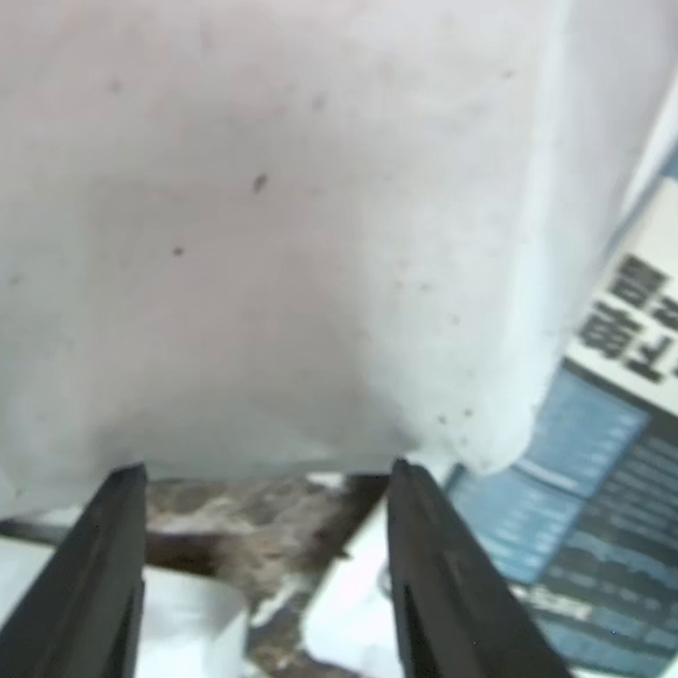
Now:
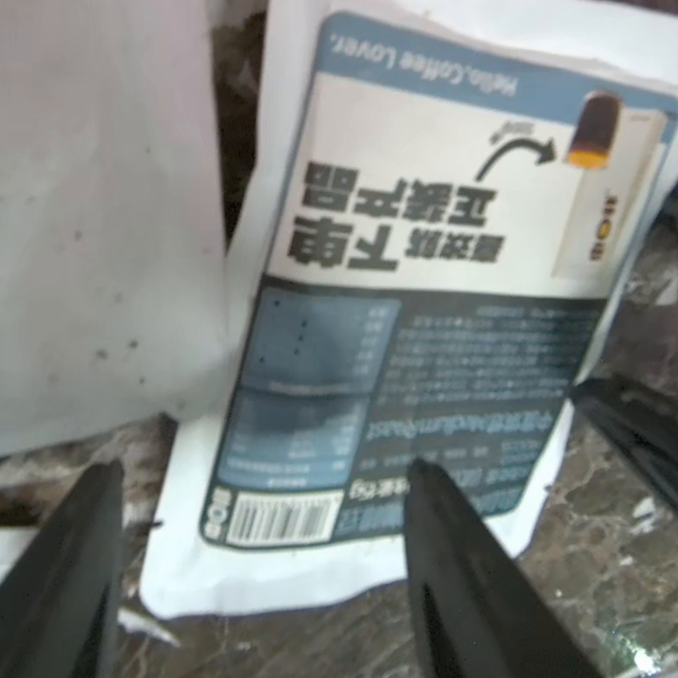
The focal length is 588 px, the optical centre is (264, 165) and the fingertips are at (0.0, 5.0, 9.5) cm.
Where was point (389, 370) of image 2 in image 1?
[611, 481]
